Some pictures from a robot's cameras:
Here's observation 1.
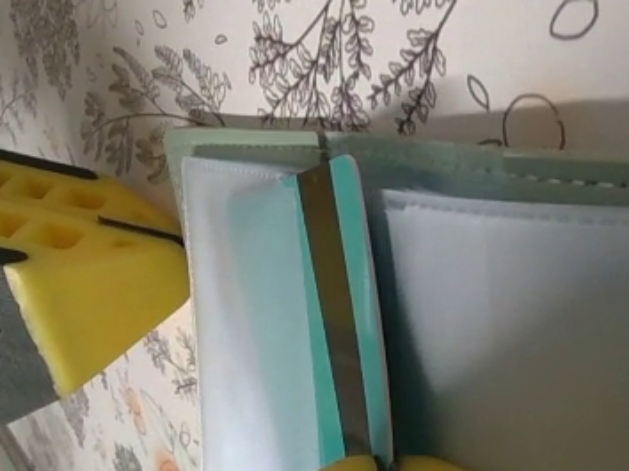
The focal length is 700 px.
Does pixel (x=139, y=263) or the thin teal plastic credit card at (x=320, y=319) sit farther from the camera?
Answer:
Ranking pixel (x=139, y=263) and the thin teal plastic credit card at (x=320, y=319) by depth, the farther comes out as pixel (x=139, y=263).
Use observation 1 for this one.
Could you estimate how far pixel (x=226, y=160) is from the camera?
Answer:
Looking through the camera, pixel (x=226, y=160) is about 13.7 centimetres away.
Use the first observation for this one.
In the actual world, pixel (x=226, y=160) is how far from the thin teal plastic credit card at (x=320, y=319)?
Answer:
The distance of pixel (x=226, y=160) from the thin teal plastic credit card at (x=320, y=319) is about 4.7 centimetres.
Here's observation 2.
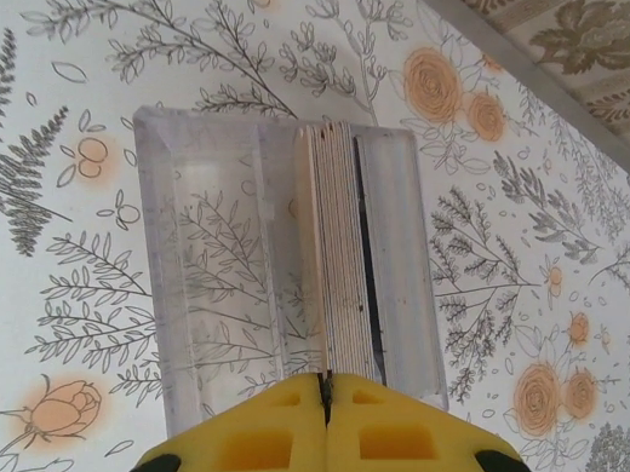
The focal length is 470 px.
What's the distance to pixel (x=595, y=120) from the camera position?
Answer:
The depth of pixel (x=595, y=120) is 34.6 centimetres.
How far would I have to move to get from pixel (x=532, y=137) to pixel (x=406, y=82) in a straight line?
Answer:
As the crow flies, pixel (x=532, y=137) to pixel (x=406, y=82) is 9.9 centimetres.
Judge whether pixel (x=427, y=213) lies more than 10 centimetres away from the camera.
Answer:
yes
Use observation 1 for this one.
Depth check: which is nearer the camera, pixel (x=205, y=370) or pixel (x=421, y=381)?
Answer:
Of the two, pixel (x=205, y=370) and pixel (x=421, y=381), the one nearest the camera is pixel (x=421, y=381).
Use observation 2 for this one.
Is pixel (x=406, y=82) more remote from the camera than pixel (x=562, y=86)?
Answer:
no
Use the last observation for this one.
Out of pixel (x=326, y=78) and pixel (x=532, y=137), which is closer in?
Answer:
Comparing pixel (x=326, y=78) with pixel (x=532, y=137), the nearer to the camera is pixel (x=326, y=78).
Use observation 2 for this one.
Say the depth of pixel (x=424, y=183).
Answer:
Along the camera's viewing axis, pixel (x=424, y=183) is 23.2 centimetres out.
